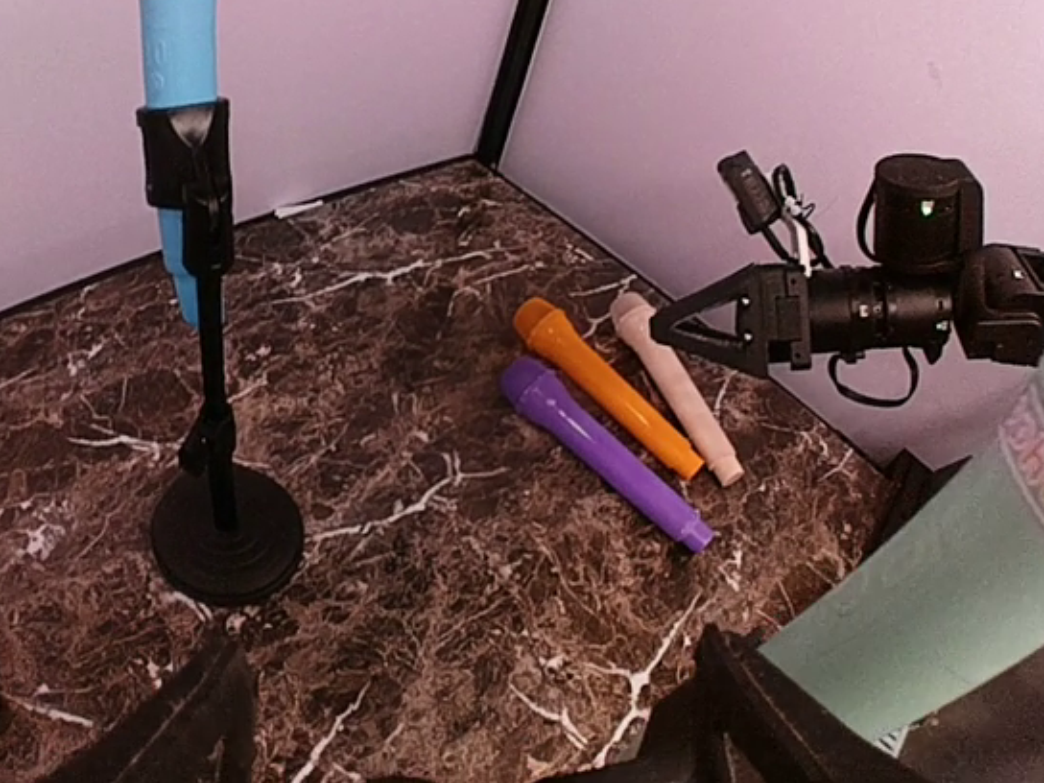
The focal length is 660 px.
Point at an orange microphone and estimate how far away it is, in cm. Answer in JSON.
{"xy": [540, 321], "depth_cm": 63.0}
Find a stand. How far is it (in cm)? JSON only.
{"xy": [225, 526], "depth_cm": 42.1}
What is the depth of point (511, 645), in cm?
43.1
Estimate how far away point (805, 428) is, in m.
0.668
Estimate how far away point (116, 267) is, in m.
0.632
